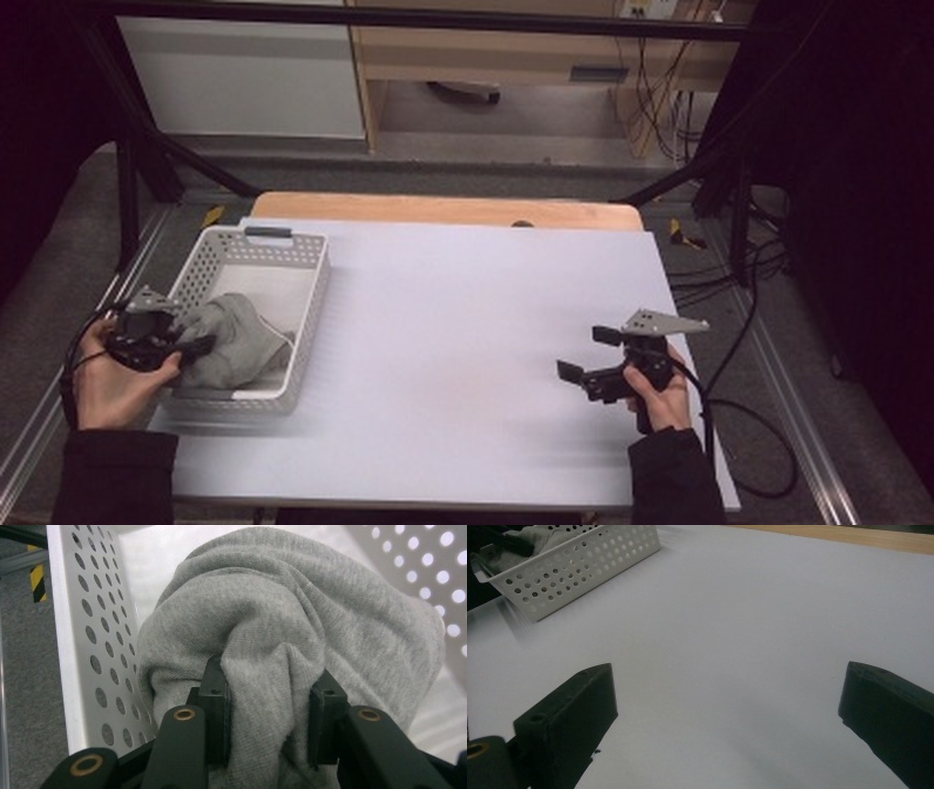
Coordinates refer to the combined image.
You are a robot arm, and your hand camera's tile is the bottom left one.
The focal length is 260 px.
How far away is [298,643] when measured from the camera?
0.274 ft

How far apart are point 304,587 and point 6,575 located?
1.472 metres

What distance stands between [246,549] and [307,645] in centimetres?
4.4

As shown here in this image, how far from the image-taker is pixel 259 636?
0.083 meters

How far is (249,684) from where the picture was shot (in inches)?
3.09

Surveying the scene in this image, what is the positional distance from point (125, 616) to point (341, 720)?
156 millimetres

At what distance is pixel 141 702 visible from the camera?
5.41 inches

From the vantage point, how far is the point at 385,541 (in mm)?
185

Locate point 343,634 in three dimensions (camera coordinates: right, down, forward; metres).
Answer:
(0.041, -0.008, 0.093)

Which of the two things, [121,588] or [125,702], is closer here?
[125,702]

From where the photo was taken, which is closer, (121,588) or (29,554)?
(121,588)

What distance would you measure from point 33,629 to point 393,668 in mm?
1249

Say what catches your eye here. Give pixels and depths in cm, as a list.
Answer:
- grey cloth (295, 628): 8.2 cm

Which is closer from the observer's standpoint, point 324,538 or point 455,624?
point 455,624

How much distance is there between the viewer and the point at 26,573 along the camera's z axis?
1.110 meters

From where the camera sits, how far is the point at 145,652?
97mm

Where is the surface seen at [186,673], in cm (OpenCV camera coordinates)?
(-1.8, 0.6, 9.5)

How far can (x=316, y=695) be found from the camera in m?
0.076
